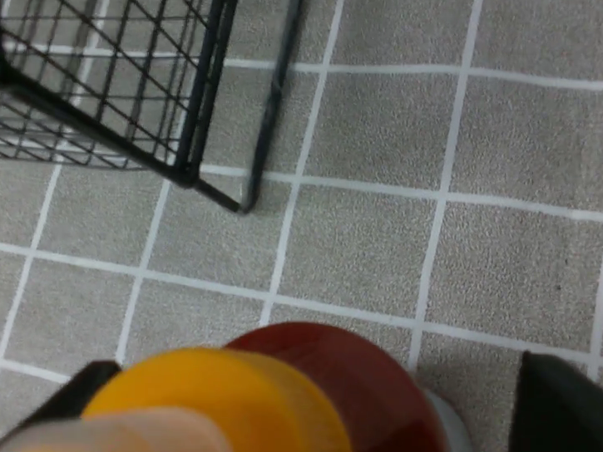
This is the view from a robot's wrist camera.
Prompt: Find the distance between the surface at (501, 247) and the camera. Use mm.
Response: 228mm

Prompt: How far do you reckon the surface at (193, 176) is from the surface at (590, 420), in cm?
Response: 13.9cm

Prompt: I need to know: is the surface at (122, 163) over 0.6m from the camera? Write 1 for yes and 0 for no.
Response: 0

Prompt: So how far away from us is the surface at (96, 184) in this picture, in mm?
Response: 280mm

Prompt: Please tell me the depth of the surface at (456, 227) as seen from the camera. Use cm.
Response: 23.4cm

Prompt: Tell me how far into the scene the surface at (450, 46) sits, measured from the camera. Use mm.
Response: 249mm

